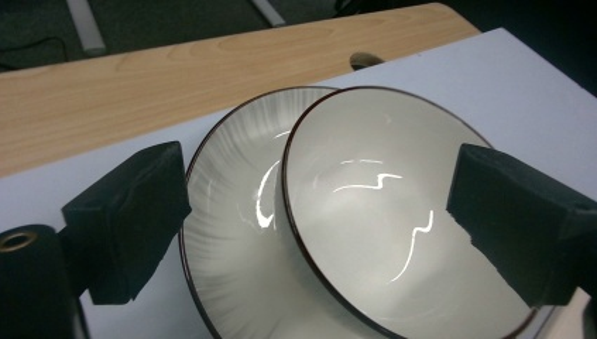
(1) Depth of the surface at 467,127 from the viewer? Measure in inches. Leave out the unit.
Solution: 6.0
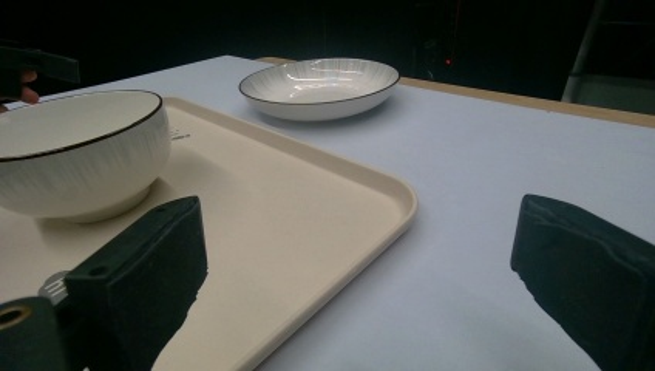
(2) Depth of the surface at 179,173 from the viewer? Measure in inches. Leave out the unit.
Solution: 10.6
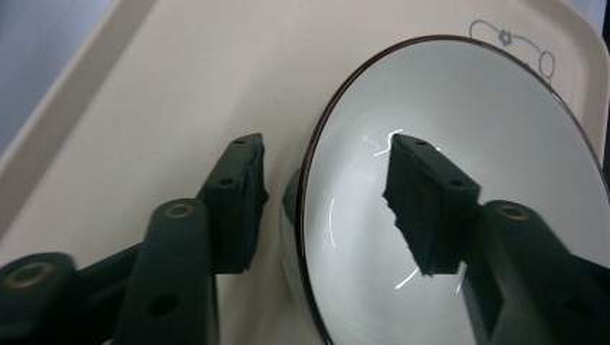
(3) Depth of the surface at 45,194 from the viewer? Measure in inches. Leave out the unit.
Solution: 4.3
